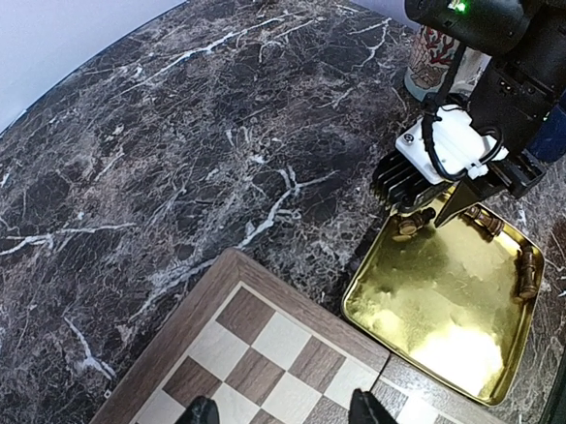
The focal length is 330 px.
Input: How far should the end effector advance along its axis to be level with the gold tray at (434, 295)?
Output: 6.2 in
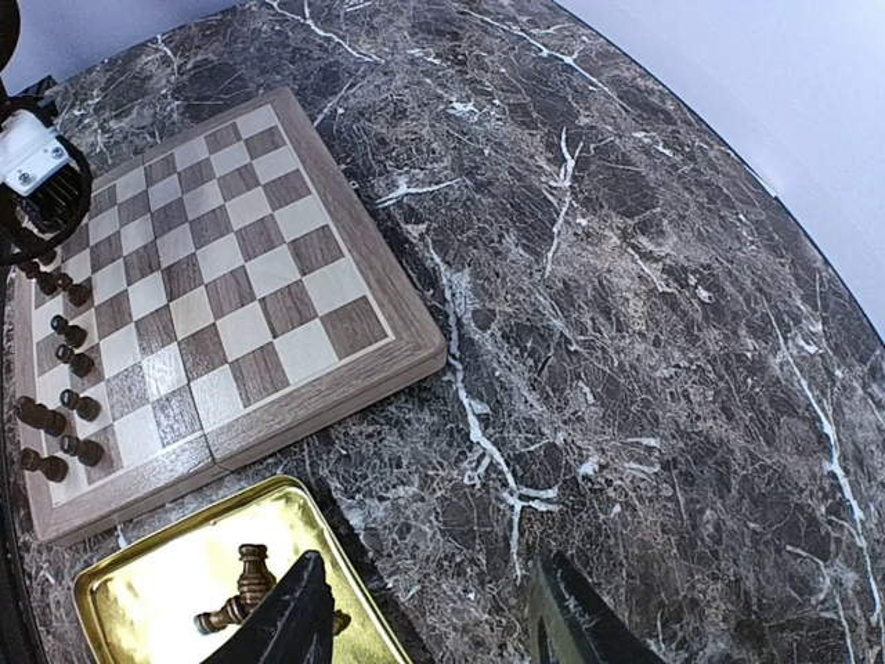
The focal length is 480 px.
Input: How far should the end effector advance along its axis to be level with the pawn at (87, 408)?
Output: 5.0 in
